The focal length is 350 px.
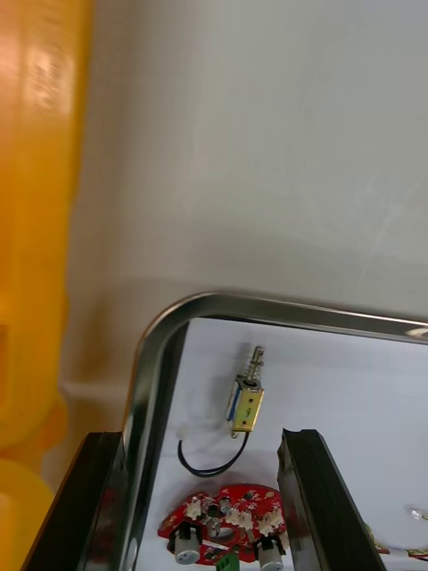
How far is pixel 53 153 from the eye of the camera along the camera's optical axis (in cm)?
10.4

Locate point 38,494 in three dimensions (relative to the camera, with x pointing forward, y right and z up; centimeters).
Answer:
(13.5, -6.5, -8.5)

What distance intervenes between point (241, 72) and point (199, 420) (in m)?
0.197

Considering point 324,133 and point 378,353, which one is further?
point 378,353

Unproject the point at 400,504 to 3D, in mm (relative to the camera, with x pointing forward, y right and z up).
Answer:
(281, 158, -185)

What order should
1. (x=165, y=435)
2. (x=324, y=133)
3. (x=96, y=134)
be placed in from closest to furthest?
(x=96, y=134), (x=324, y=133), (x=165, y=435)

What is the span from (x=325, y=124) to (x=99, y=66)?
0.384 ft

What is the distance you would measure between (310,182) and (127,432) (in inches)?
6.49

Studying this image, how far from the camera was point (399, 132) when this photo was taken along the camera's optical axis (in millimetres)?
196

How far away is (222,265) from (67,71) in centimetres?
12.1

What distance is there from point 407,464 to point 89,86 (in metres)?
0.333

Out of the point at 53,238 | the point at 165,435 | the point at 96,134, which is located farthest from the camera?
the point at 165,435

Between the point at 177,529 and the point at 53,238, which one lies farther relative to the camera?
the point at 177,529

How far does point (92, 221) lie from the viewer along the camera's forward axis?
6.95 inches

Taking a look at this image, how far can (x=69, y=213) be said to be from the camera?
0.110m

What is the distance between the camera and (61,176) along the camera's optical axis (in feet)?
0.347

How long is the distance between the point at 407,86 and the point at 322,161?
0.204ft

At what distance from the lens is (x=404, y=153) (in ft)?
0.658

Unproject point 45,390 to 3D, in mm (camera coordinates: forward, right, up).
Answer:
(123, -57, -40)

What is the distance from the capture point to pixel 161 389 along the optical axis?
0.668 ft

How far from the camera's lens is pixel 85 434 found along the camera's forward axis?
20.8 cm

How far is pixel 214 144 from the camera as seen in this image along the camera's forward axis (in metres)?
0.178
